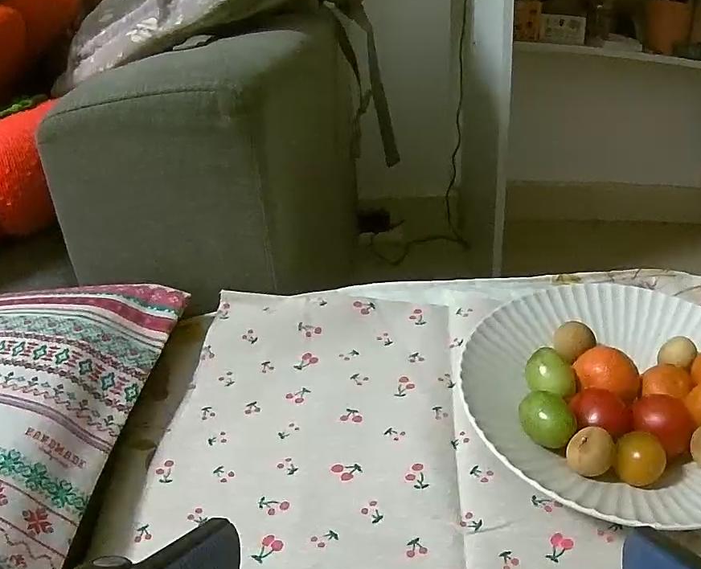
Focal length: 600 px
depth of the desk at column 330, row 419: 37.3 cm
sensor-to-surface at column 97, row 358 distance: 37.6 cm
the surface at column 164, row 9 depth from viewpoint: 58.8 cm
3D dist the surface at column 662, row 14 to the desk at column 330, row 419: 112.5 cm
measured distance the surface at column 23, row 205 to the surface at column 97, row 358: 21.0 cm
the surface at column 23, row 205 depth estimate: 48.6 cm
